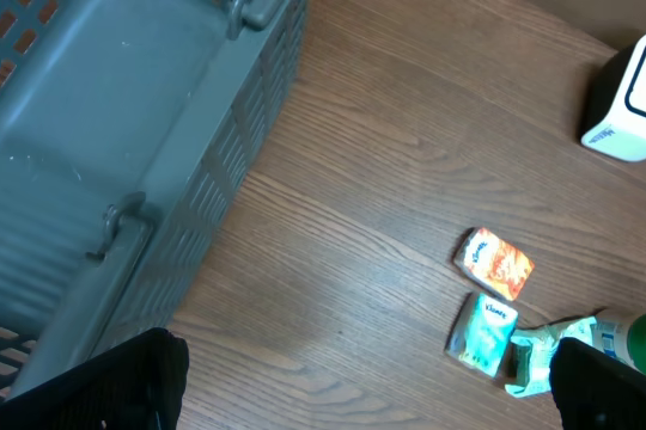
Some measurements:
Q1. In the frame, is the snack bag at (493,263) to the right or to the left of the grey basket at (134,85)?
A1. right

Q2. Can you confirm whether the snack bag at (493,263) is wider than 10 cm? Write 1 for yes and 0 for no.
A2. 0

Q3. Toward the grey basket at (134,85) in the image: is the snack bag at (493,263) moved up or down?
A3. up

